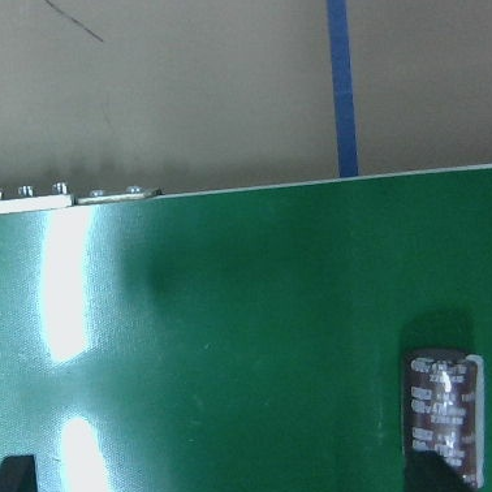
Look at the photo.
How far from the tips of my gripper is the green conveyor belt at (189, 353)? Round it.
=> About 4 inches.
